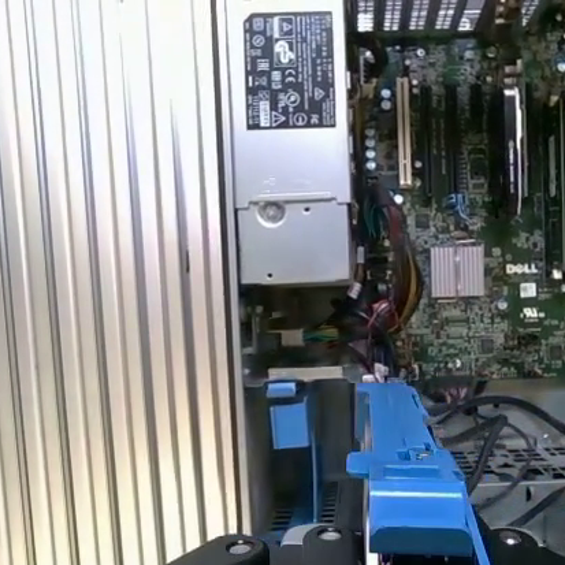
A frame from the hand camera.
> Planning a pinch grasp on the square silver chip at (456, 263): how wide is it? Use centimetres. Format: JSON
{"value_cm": 4.4}
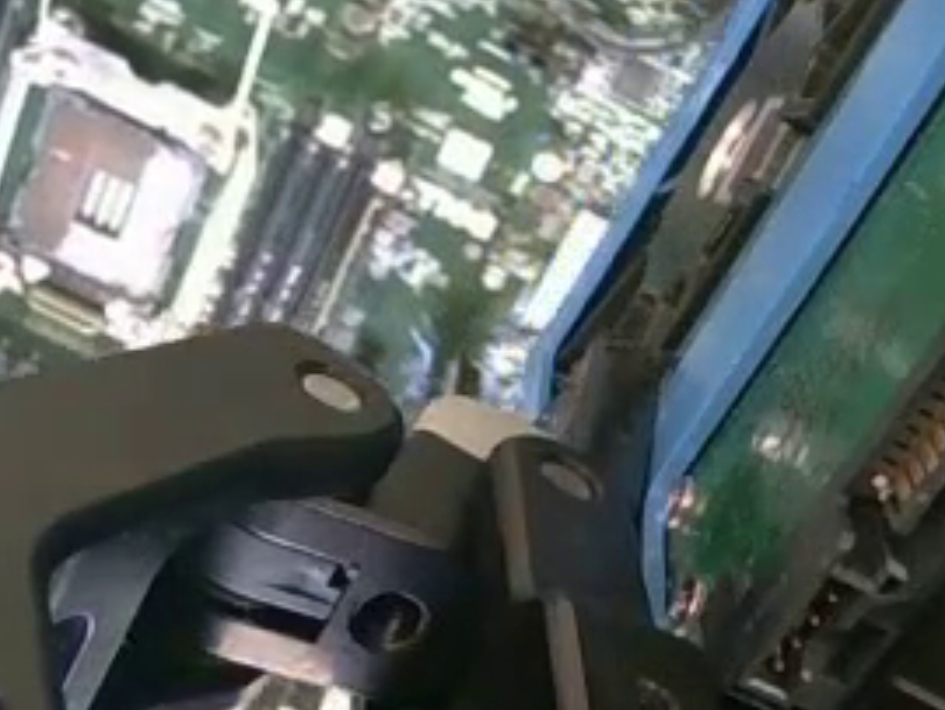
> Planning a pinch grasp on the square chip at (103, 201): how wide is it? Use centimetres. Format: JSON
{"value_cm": 5.2}
